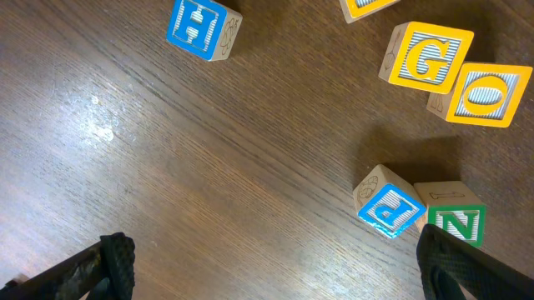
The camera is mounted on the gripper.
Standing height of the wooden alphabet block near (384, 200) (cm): 3.2
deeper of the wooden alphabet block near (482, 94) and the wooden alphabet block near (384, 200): wooden alphabet block near (384, 200)
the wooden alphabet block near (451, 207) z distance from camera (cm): 16.0
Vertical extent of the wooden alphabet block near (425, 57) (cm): 3.4
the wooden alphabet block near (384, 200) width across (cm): 4.0
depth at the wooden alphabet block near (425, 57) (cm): 13.4
